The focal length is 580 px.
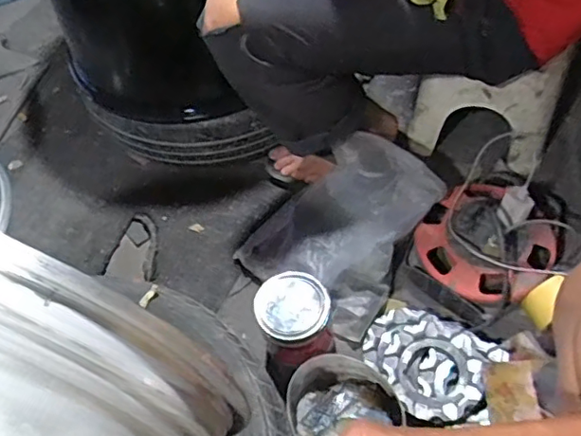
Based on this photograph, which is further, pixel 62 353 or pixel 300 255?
pixel 300 255

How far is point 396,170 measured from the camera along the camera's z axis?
88.2 centimetres

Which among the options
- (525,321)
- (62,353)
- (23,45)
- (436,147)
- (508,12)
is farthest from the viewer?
(23,45)

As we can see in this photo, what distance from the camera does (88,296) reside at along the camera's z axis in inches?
15.96

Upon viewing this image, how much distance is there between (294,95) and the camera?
2.603ft

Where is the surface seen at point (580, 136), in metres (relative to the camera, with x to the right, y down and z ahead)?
(0.514, -0.144, 1.020)

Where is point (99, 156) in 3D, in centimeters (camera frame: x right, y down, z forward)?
(-37.9, -12.2, 114.3)

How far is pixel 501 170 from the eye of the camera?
3.309 feet

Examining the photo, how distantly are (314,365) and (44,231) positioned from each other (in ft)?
1.88

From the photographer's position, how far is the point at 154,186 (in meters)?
1.11

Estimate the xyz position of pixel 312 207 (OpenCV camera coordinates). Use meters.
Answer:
(0.035, -0.018, 0.935)

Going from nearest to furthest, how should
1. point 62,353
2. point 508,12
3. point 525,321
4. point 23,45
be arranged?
point 62,353, point 508,12, point 525,321, point 23,45

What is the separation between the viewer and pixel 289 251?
0.91m

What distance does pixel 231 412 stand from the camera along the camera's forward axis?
522mm

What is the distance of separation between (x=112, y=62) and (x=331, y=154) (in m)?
0.42

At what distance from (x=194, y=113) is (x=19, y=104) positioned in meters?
0.48

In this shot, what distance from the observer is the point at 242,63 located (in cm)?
72.6

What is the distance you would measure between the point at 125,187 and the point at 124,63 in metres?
0.24

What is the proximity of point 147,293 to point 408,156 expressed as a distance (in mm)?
429

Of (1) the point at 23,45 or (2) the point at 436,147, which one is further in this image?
(1) the point at 23,45

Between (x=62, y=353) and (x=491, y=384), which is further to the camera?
(x=491, y=384)

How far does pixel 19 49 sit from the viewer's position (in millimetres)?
1320

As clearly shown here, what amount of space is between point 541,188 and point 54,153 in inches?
35.92
